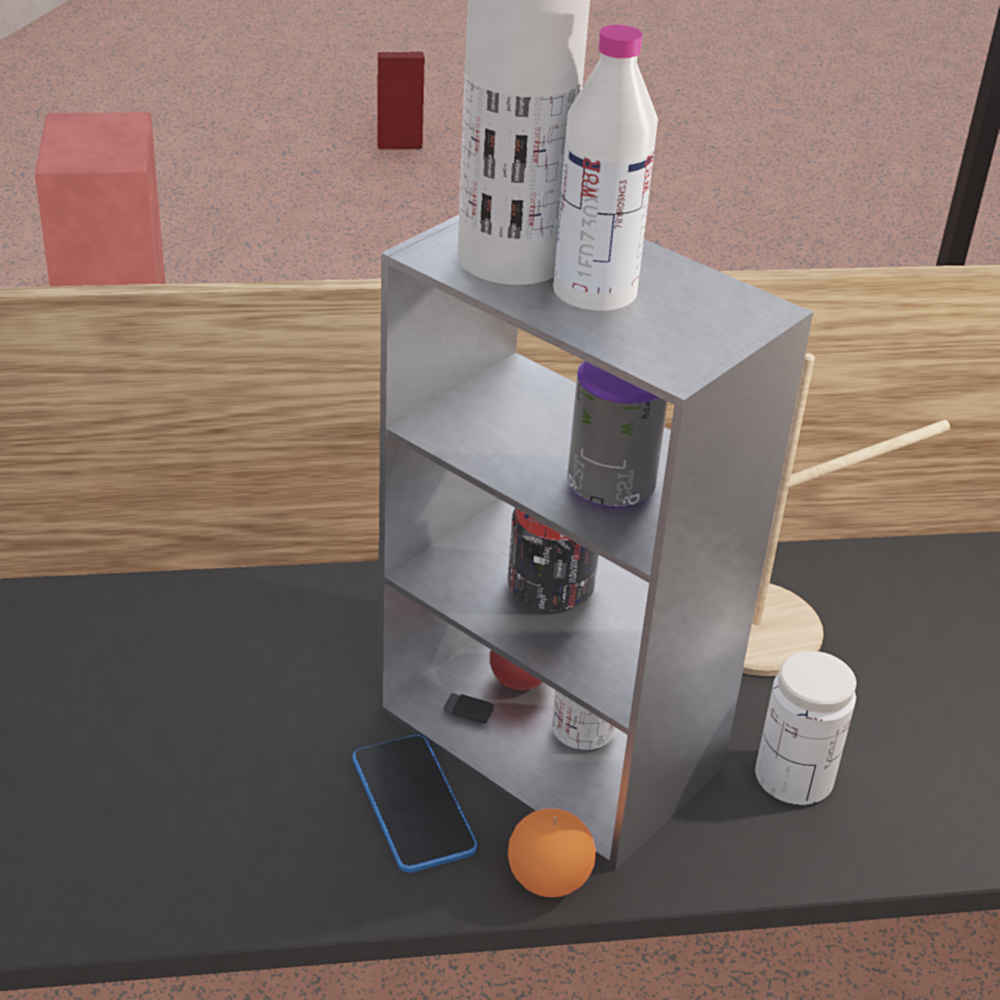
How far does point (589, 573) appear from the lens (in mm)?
1446

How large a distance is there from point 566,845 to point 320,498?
67.5 cm

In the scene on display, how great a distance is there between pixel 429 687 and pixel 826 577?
18.95 inches

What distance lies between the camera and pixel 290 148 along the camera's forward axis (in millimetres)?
4400

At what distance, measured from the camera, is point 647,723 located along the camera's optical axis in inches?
53.33

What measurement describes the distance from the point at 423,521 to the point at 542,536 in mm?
139

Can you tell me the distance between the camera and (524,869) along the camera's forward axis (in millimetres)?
1389

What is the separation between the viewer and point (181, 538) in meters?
1.93

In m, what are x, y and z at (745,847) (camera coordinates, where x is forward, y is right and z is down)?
(1.479, 0.225, 0.319)

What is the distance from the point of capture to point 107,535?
1.92m

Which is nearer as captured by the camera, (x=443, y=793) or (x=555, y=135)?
(x=555, y=135)

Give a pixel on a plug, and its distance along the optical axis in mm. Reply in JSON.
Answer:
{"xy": [469, 707], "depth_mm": 1580}

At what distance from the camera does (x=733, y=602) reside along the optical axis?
1.39 metres

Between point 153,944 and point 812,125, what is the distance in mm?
3842

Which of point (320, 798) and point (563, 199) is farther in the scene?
point (320, 798)

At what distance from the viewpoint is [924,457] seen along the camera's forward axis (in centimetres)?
201.5

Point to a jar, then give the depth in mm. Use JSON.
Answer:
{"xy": [806, 727], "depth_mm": 1457}

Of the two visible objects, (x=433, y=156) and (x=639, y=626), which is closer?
(x=639, y=626)

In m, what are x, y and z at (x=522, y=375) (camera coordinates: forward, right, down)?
(1.462, 0.020, -0.113)
